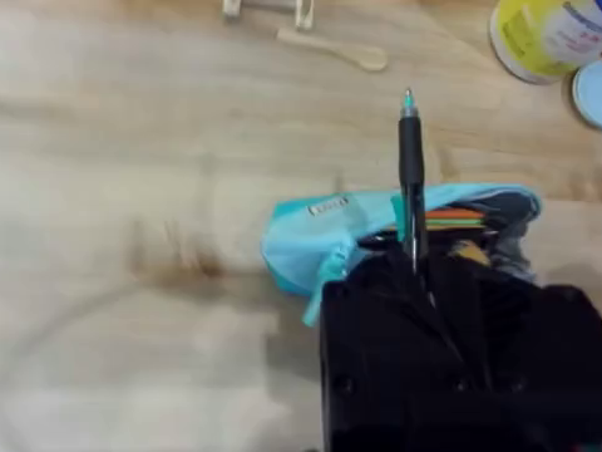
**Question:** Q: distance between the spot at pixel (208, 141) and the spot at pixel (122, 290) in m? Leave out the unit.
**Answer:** 0.149

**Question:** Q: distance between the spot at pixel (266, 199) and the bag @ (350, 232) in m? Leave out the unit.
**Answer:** 0.114

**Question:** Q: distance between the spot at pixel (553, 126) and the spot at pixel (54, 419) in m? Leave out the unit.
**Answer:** 0.543

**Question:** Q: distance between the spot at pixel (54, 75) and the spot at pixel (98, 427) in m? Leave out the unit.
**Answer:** 0.295

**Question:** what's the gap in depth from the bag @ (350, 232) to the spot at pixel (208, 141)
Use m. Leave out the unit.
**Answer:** 0.088

